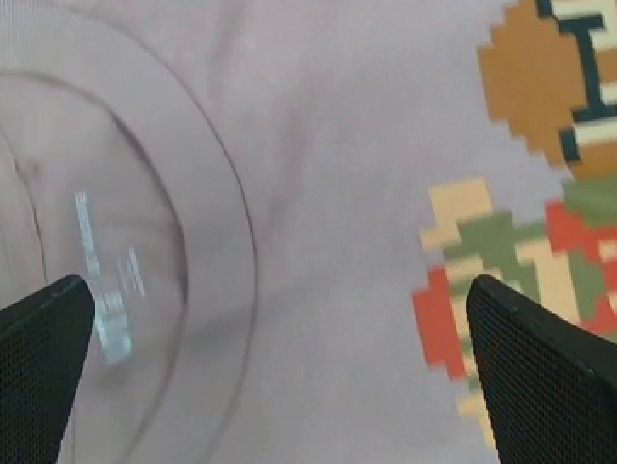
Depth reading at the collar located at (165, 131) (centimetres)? 21.3
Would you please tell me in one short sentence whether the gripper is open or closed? The gripper is open.
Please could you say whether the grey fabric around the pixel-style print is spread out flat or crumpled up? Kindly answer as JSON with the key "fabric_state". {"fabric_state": "spread out flat"}
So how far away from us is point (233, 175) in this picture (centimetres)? 22.0
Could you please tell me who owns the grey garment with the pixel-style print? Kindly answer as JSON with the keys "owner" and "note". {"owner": null, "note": "The photo can't show who owns the garment."}
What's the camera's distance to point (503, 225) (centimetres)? 24.4
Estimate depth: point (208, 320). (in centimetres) 21.9
